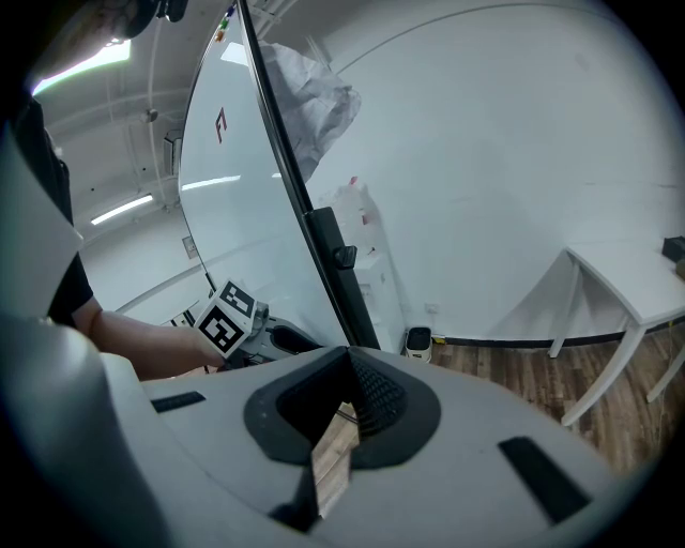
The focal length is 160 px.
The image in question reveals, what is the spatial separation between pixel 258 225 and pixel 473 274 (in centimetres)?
106.1

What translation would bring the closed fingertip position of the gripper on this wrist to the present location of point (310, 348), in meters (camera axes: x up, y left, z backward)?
(-0.090, 0.057, -0.174)

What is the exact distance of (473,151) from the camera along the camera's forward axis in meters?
0.541

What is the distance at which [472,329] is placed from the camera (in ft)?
3.057

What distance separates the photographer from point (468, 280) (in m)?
0.836

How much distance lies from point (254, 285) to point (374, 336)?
0.322 meters

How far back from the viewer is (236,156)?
0.666ft

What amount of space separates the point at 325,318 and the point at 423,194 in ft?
2.830

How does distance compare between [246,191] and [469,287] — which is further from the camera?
[469,287]

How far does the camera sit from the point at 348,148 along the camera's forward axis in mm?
880

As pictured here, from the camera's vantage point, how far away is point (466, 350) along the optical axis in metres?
0.977

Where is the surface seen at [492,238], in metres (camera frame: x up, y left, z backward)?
(0.177, -0.776, -0.663)

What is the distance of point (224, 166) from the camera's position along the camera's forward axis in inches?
9.29

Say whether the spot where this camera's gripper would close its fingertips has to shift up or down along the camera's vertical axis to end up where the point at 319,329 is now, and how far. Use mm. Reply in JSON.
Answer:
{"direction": "down", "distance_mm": 51}

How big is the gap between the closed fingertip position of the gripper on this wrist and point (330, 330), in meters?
0.161

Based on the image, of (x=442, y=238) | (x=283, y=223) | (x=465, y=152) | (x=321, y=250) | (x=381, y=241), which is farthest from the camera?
(x=381, y=241)

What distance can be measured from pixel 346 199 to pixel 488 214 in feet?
2.591

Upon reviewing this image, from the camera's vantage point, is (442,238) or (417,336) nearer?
(442,238)

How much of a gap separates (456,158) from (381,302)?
91.5 centimetres

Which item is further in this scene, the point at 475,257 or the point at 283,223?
the point at 475,257

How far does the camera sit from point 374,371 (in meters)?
0.079

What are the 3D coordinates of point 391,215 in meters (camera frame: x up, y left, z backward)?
(0.345, -0.283, -0.941)

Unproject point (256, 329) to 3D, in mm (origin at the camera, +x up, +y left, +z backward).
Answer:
(-88, 135, -220)

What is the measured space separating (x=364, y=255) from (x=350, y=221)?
0.769 feet

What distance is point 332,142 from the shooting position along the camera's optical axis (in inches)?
5.94

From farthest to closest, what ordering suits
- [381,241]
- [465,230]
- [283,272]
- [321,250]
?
1. [381,241]
2. [465,230]
3. [283,272]
4. [321,250]

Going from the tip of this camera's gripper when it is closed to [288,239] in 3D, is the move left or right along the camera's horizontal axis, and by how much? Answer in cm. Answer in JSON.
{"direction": "left", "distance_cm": 7.0}
